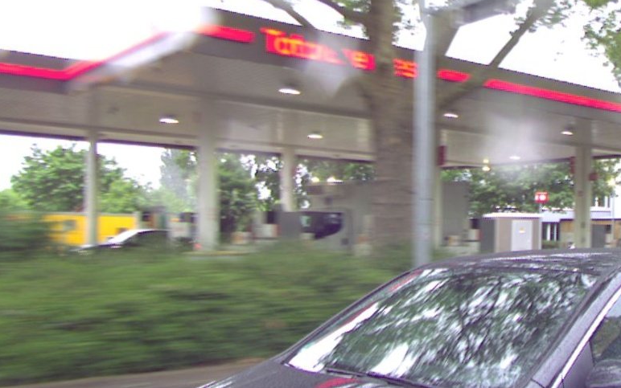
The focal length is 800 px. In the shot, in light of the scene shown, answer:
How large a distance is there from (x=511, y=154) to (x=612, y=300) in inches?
1281

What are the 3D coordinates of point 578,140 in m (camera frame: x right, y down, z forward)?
(10.17, -1.97, 29.46)

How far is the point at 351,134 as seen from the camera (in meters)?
29.7

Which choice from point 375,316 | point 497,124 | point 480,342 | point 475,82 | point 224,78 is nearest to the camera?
point 375,316

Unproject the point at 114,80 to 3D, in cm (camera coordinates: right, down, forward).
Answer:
(-459, -256, 1976)

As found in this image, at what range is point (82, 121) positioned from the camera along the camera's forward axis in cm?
2766

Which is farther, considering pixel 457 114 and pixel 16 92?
pixel 457 114

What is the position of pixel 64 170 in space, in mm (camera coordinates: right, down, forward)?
(-16061, -1427, 55058)

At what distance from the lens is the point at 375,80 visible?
15400 millimetres

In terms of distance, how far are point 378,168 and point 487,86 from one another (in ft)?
19.4

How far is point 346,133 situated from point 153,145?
8519 millimetres

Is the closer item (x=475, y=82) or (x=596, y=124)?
(x=475, y=82)

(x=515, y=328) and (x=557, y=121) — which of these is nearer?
(x=515, y=328)

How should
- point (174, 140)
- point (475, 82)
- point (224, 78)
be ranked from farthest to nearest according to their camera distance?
point (174, 140) > point (224, 78) > point (475, 82)

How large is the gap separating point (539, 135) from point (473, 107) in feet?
21.9

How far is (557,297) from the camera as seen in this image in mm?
4223

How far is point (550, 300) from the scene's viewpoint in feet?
14.1

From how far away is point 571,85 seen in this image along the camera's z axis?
71.7 feet

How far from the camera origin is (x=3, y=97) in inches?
907

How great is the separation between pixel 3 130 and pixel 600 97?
2087 cm

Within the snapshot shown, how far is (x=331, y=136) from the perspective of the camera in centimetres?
3045

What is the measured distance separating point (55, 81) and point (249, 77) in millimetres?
5114

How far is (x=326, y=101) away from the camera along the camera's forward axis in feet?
73.4
